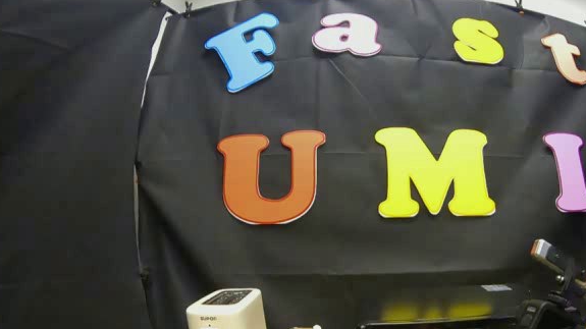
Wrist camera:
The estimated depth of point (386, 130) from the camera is 860 mm.
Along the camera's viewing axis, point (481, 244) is 709 mm out.
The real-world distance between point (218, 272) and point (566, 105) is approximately 1208 mm.
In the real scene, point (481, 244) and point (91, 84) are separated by 1162 mm, point to point.
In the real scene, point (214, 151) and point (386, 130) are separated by 484 mm, point to point.
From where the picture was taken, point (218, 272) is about 818 mm away.
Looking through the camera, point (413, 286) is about 711 mm away.
